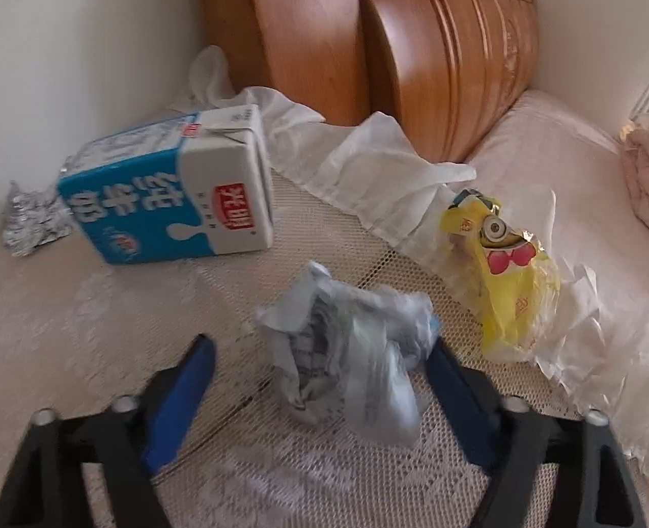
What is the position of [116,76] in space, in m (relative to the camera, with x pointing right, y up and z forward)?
(-0.200, 0.181, 0.212)

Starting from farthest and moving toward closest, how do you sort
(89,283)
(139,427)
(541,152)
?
(541,152) > (89,283) > (139,427)

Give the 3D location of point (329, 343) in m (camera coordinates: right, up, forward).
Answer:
(0.001, -0.025, 0.098)

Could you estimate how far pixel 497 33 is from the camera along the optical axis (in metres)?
0.48

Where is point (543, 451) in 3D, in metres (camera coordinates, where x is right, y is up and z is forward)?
(0.053, -0.045, 0.051)

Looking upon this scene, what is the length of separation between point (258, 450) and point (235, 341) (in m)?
0.05

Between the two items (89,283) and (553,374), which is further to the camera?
(89,283)

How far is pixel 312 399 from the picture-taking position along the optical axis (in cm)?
10.5

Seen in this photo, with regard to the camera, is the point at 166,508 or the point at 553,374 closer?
the point at 166,508

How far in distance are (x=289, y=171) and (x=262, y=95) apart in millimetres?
97

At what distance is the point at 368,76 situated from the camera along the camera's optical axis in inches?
12.24

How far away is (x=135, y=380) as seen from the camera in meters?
0.12

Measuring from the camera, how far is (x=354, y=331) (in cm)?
9.0

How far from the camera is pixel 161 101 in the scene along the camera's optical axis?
0.880ft

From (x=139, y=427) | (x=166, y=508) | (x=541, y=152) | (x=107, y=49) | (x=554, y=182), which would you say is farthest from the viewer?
(x=541, y=152)

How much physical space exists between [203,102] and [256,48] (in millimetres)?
71

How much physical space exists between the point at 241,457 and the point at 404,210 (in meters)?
0.15

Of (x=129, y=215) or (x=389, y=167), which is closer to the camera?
(x=129, y=215)

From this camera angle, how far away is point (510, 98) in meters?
0.76

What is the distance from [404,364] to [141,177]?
126mm

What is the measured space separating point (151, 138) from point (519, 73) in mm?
1074

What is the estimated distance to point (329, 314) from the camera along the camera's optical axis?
9.7cm

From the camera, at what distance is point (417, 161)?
0.18 m
